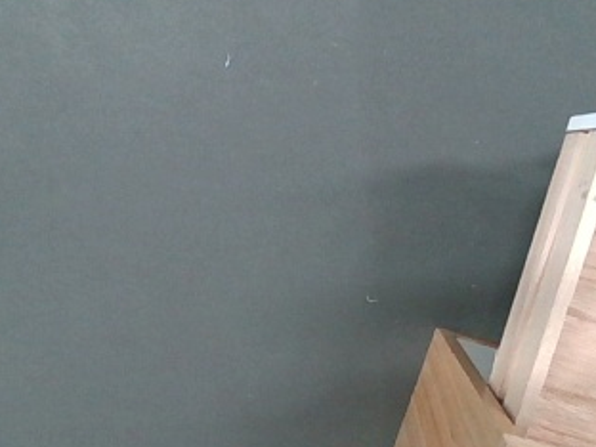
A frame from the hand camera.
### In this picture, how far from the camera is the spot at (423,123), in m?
0.549 metres

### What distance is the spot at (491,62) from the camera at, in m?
0.542 metres

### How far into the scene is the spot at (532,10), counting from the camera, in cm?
53.6 centimetres

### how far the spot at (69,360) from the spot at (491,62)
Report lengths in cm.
39.3 centimetres

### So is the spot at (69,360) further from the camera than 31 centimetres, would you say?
yes

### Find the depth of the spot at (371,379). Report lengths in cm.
57.9 centimetres

